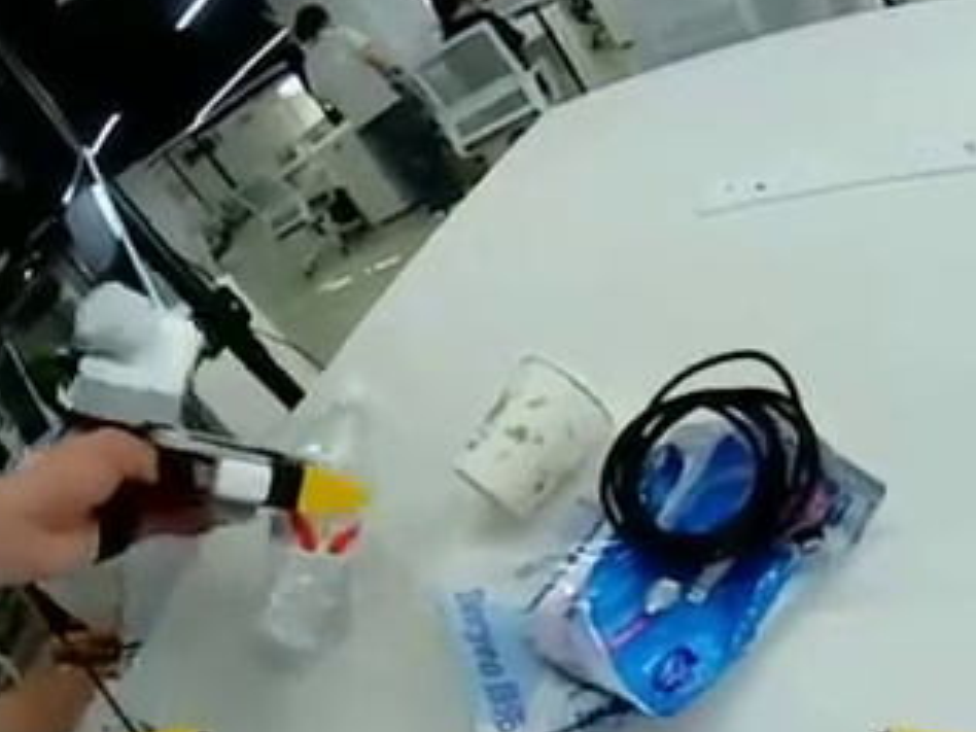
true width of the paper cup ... 60 mm.
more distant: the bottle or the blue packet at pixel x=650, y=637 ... The bottle.
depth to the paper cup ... 363 mm.
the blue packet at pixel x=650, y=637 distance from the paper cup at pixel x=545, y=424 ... 142 mm.
